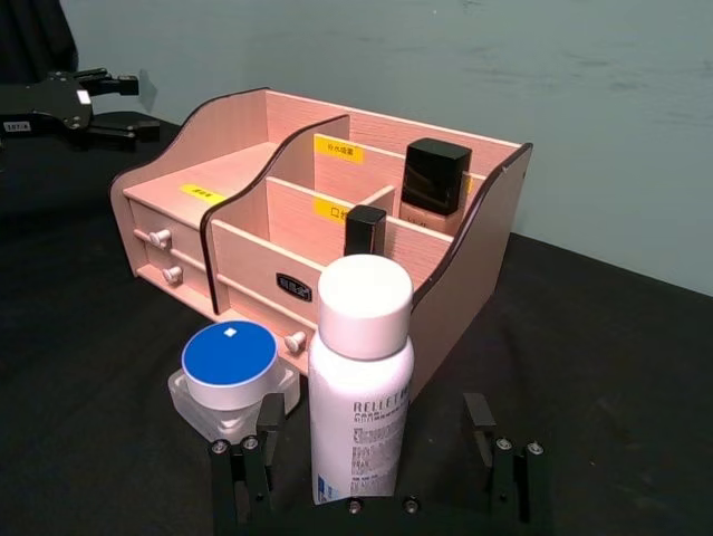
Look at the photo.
The range from the camera to the spot at pixel (183, 50) is 0.708 metres.
Of the spot at pixel (581, 413) and the spot at pixel (27, 123), the camera is closer to the spot at pixel (581, 413).
distance from the spot at pixel (27, 123) to the spot at pixel (464, 47) is roughly 0.416 metres
